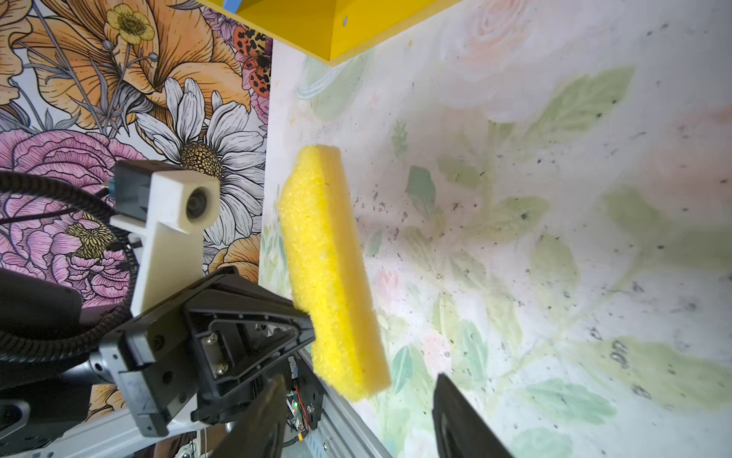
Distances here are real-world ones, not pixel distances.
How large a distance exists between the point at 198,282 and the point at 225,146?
0.521 m

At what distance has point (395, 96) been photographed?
0.879 feet

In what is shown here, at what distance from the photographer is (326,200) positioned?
0.131 m

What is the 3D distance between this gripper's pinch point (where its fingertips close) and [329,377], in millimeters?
52

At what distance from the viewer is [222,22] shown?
55.9 centimetres

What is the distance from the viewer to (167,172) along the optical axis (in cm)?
14.8

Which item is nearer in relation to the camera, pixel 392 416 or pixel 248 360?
pixel 248 360

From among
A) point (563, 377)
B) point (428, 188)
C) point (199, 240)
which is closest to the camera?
point (563, 377)

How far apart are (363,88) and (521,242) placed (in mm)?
248

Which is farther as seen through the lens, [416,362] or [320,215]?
[416,362]

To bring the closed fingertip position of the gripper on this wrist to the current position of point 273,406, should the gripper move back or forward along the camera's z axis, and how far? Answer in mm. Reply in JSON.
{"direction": "back", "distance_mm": 18}

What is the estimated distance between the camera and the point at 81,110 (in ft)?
1.523

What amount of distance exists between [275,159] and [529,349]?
54.1 centimetres

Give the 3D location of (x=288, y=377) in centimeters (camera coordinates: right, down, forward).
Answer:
(-11.6, 20.8, 42.3)

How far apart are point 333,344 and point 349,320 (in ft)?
0.061

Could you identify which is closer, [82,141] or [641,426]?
[641,426]

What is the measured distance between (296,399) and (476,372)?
33.5cm

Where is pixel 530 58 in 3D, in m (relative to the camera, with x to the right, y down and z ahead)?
(0.113, -0.114, 0.169)

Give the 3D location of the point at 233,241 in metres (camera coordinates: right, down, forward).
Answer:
(-0.323, -0.003, 0.657)

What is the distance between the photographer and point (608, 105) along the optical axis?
139 millimetres

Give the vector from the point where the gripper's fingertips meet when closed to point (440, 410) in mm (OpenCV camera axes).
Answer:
(27, -1, -14)

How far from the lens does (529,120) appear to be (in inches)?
6.66

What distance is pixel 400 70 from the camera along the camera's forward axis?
26.2cm

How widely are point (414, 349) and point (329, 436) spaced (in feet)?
0.735

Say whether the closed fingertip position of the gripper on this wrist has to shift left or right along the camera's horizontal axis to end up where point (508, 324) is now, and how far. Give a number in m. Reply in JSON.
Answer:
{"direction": "right", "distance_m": 0.106}

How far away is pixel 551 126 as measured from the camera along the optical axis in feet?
0.524

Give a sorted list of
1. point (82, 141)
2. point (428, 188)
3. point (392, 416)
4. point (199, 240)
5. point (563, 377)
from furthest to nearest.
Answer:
1. point (82, 141)
2. point (392, 416)
3. point (428, 188)
4. point (199, 240)
5. point (563, 377)
